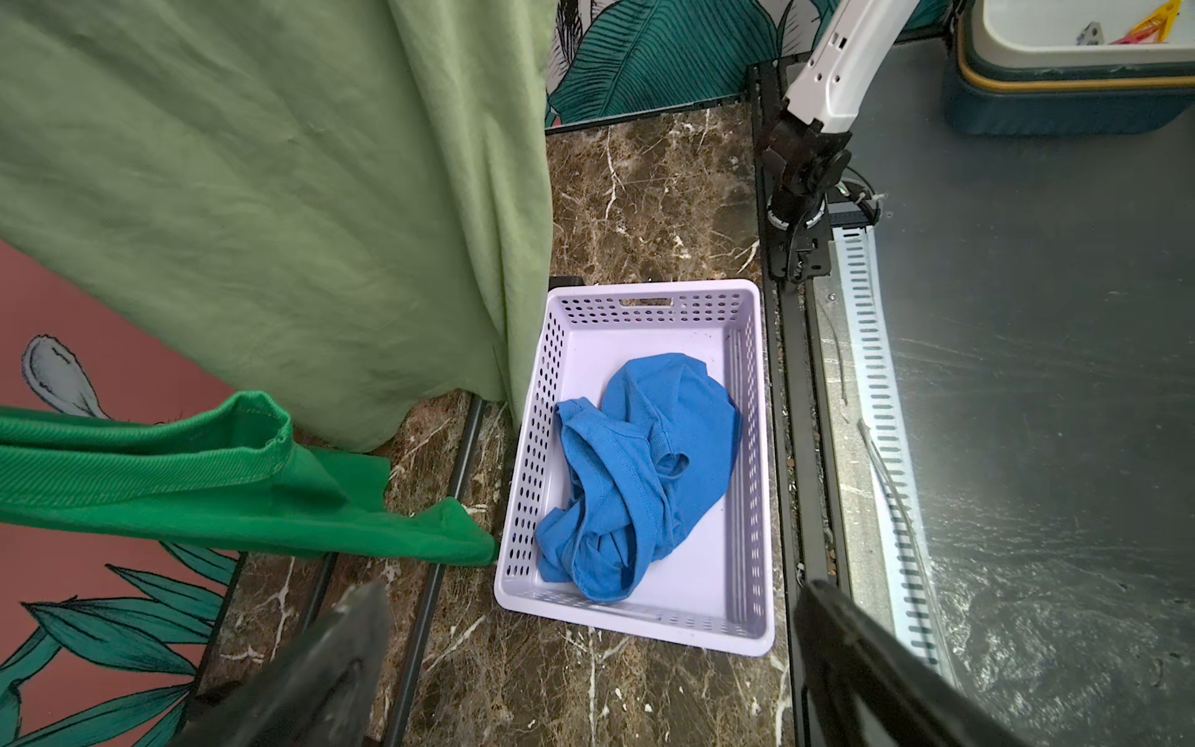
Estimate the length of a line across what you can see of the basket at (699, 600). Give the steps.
True size ~ 34.3 cm
Edges: (623, 285), (635, 634)
Size in the image = sqrt((635 - 623)**2 + (634 - 285)**2) = 349 px
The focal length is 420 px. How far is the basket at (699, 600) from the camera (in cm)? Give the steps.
Depth = focal length * true size / size in the image = 420 * 34.3 / 349 = 41.3 cm
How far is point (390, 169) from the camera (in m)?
0.296
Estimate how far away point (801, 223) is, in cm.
53.8
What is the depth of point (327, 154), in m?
0.274
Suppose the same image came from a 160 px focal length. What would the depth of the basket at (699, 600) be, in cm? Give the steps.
Depth = focal length * true size / size in the image = 160 * 34.3 / 349 = 15.7 cm
